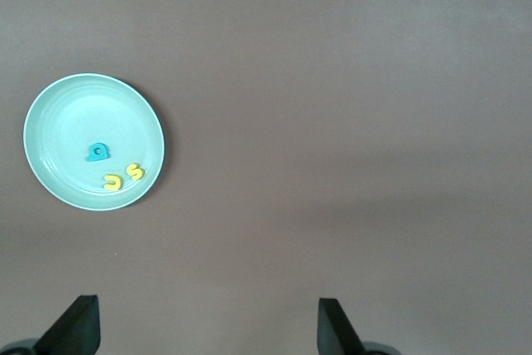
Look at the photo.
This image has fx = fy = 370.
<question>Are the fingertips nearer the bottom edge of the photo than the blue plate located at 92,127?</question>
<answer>Yes.</answer>
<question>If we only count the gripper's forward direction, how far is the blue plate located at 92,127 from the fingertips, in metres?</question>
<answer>The blue plate located at 92,127 is 0.394 m ahead.</answer>
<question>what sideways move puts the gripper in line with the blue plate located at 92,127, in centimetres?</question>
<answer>Around 19.7 cm to the left.</answer>
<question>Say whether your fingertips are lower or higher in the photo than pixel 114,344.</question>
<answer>In the photo, the fingertips appear higher than pixel 114,344.</answer>
